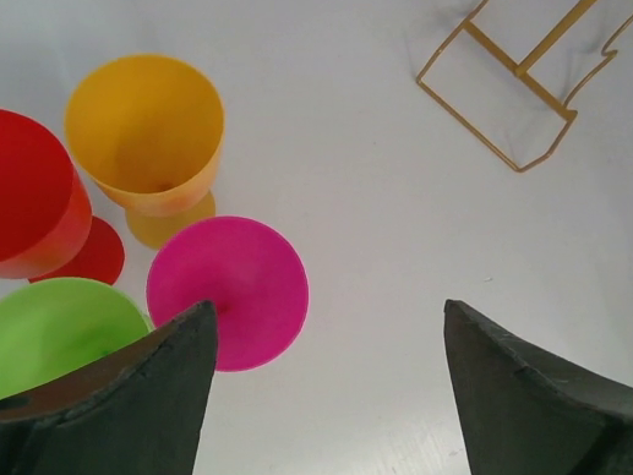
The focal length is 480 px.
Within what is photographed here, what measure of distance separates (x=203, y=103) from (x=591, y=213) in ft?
1.438

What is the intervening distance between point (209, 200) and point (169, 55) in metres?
0.146

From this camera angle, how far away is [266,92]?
46.6 cm

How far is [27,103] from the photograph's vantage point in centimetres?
41.8

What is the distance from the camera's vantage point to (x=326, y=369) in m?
0.416

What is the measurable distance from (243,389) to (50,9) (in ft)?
1.245

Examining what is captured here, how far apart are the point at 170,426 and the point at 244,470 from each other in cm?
31.4

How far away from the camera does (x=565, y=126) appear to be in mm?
490

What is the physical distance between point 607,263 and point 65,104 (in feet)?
1.839

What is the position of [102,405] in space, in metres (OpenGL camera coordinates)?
(-0.034, -0.027, -0.077)

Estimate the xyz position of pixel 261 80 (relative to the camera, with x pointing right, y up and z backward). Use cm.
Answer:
(-5.3, 15.2, -46.8)

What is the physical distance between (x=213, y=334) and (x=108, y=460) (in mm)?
66

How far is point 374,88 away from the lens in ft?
1.615

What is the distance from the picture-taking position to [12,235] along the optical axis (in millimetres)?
272

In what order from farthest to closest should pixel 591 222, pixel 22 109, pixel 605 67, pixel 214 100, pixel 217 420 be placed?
1. pixel 605 67
2. pixel 591 222
3. pixel 22 109
4. pixel 217 420
5. pixel 214 100

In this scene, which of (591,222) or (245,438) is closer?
(245,438)

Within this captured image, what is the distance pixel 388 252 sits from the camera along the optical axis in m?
0.454

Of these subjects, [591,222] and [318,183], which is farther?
[591,222]

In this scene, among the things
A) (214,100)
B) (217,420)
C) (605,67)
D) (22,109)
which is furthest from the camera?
(605,67)

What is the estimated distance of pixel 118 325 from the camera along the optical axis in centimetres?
30.4

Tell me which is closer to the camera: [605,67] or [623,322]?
[623,322]

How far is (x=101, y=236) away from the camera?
40.1 centimetres

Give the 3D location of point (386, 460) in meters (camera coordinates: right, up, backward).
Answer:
(0.061, -0.196, -0.407)
